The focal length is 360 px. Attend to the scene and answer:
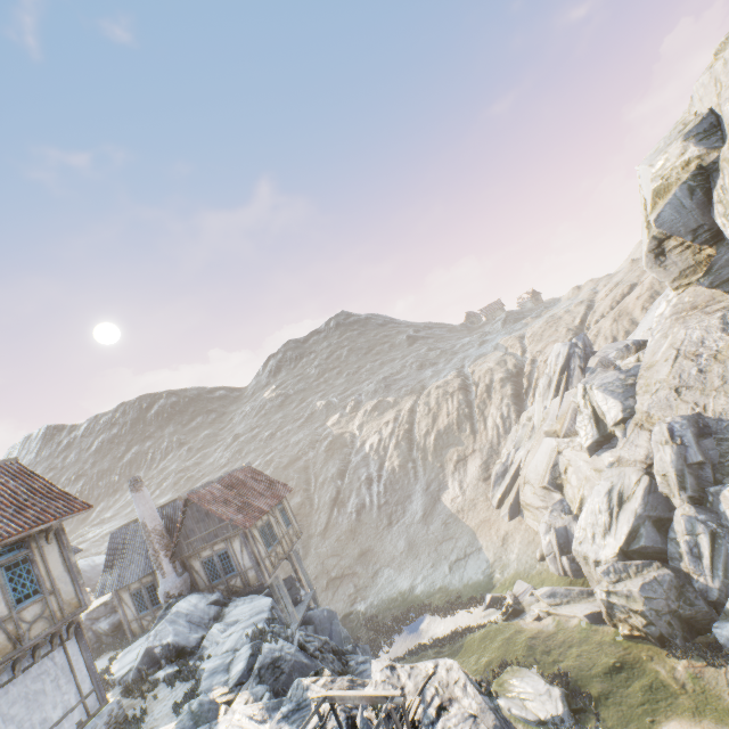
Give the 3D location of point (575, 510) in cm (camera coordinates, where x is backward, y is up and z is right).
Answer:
(-2470, -992, 1432)

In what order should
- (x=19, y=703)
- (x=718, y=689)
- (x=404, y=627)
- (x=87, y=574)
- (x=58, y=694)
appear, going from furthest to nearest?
(x=87, y=574) > (x=404, y=627) > (x=718, y=689) > (x=58, y=694) > (x=19, y=703)

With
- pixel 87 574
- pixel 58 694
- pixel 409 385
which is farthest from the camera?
pixel 409 385

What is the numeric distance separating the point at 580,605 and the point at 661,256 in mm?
20964

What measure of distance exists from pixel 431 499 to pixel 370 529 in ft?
24.7

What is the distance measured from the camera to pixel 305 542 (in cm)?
4319

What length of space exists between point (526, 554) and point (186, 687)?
75.7ft

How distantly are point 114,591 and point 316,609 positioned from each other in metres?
11.5

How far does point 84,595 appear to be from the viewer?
40.0 ft

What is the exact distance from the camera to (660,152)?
20.5 m

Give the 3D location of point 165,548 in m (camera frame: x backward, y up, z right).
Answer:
(-19.50, -9.84, -10.63)

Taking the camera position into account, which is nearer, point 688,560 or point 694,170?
point 688,560

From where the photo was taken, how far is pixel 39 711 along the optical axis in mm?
10289

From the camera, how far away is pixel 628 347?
87.1 ft

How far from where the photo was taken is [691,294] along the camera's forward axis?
22.0 metres

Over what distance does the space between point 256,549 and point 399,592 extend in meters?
17.1

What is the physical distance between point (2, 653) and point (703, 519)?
25.7 m

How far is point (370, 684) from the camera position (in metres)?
7.82

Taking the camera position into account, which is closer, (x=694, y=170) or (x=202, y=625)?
(x=202, y=625)

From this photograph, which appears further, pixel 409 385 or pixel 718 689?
pixel 409 385

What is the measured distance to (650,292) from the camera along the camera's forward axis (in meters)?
39.6

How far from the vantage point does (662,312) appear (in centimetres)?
2431

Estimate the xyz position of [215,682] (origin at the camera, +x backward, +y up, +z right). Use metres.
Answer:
(-11.33, -9.89, -4.62)
